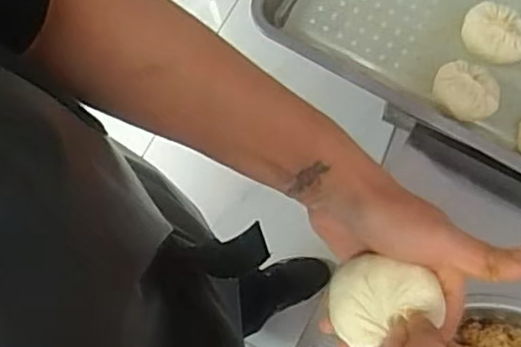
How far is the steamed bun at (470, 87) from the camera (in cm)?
64.2
